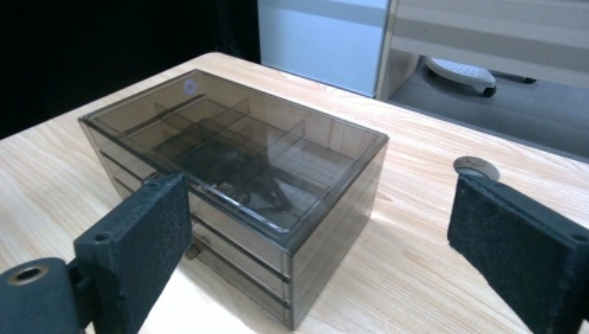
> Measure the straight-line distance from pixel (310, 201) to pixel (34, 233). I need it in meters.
around 0.294 m
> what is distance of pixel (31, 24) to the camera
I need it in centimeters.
around 83.8 cm
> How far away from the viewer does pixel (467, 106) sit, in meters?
around 1.516 m
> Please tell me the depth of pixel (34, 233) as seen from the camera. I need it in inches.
around 11.8 in
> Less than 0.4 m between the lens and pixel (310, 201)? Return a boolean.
true
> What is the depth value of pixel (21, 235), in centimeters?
around 29.7 cm
